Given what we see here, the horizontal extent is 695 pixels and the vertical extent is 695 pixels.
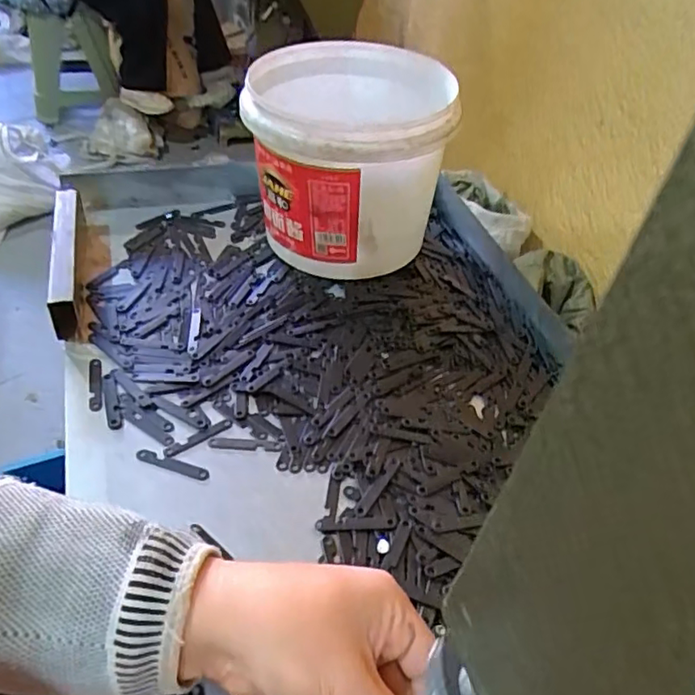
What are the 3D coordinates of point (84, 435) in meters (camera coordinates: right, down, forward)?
(-0.185, 0.062, 0.422)

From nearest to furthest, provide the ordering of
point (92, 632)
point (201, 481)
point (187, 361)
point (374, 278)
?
point (92, 632) < point (201, 481) < point (187, 361) < point (374, 278)

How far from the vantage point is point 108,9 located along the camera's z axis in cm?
222.1

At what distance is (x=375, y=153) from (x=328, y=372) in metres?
0.175

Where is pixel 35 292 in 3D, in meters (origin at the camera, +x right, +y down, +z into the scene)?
(-0.854, -0.150, 1.643)

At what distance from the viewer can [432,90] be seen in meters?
0.610

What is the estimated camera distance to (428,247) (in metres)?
0.631

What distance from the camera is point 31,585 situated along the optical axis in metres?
0.251

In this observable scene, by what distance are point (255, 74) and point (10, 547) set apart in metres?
0.486

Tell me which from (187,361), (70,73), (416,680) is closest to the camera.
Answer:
(416,680)

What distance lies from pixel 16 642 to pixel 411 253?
0.447 meters

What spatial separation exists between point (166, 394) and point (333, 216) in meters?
0.204

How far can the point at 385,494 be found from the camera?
1.332 ft

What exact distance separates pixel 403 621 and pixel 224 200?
0.496 meters

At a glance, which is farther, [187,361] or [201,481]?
[187,361]

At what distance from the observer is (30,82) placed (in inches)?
96.26

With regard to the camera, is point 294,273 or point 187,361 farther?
point 294,273

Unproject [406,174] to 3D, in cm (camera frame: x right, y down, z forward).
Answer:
(4.9, -14.2, 49.2)

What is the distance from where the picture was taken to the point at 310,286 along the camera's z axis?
56.9 cm

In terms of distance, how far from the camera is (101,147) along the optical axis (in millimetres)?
2305

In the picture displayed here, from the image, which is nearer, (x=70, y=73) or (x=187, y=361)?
(x=187, y=361)

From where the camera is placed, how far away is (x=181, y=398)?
0.450 metres

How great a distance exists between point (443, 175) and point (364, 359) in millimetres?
284
